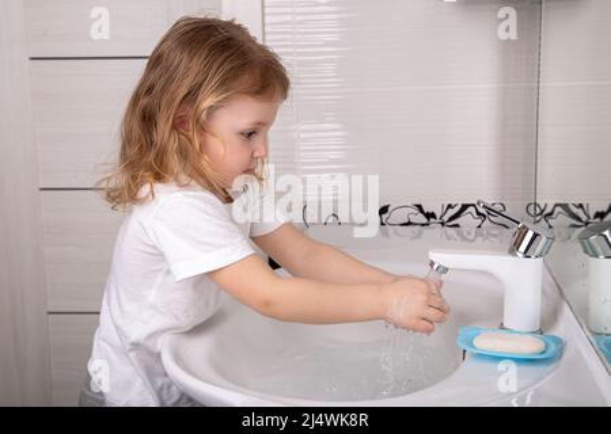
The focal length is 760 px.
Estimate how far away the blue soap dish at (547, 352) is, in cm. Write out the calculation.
Endpoints: (456, 339), (562, 350)
Real size ~ 12.2 cm
Size in the image = sqrt((562 - 456)**2 + (350 - 339)**2) = 107 px
Distance = focal length * real size / size in the image = 760 * 12.2 / 107 = 86.7 cm
